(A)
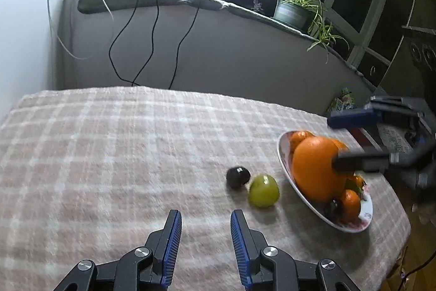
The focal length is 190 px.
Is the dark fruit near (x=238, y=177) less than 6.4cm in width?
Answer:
Yes
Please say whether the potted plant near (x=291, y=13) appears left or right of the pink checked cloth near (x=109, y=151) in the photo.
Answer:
Right
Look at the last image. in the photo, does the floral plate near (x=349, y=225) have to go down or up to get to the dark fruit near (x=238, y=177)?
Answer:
Up
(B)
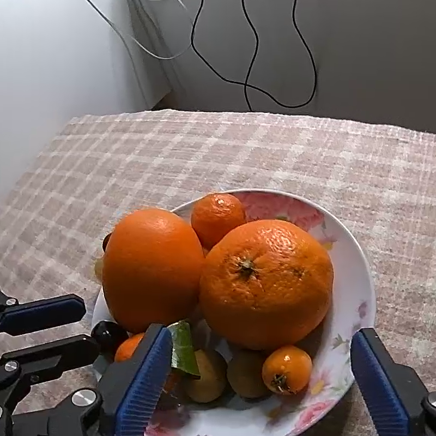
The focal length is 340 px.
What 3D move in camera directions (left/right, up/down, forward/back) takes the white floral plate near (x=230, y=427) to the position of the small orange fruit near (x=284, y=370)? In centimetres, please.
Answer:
Right 2.7cm, up 3.5cm and back 0.5cm
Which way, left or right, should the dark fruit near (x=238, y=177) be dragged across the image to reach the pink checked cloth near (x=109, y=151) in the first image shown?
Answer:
Left
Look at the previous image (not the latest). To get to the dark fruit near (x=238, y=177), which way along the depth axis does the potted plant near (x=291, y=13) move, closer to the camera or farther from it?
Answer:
Closer
